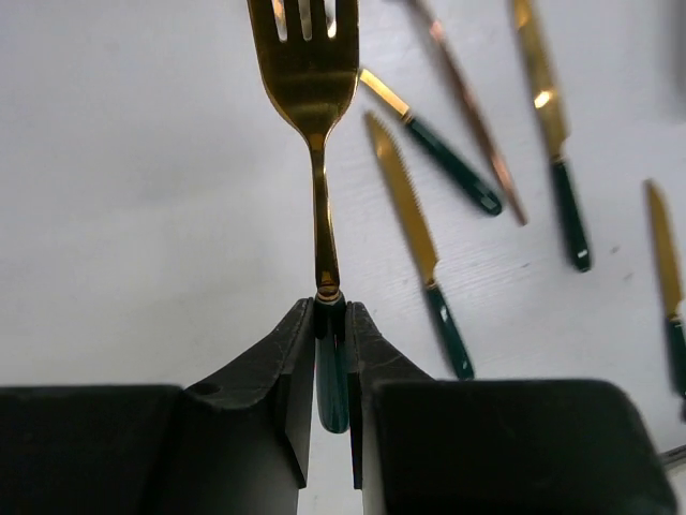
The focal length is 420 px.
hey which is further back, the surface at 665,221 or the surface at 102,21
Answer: surface at 665,221
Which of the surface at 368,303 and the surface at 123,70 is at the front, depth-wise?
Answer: surface at 123,70
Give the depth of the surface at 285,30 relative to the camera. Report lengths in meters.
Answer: 0.108
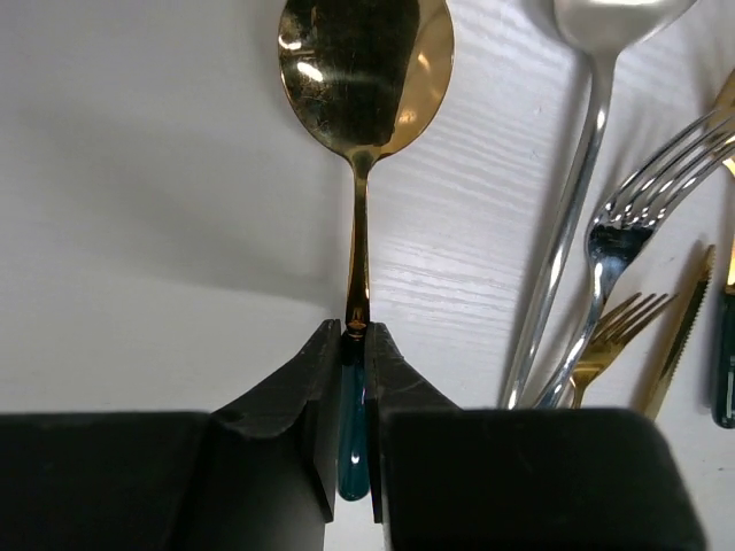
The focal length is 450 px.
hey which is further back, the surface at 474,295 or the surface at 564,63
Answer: surface at 474,295
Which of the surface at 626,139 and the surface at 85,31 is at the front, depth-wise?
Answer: surface at 85,31
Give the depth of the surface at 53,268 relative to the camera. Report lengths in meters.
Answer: 0.139
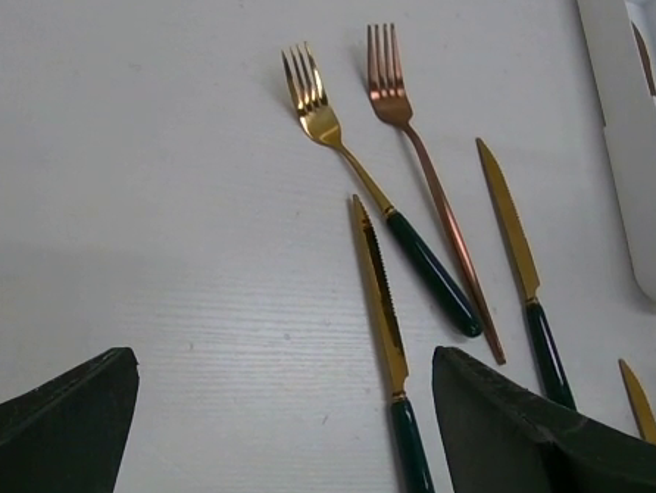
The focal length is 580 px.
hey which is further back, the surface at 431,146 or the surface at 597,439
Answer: surface at 431,146
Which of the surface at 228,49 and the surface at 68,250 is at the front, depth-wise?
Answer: surface at 68,250
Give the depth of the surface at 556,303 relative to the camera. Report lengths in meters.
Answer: 0.363
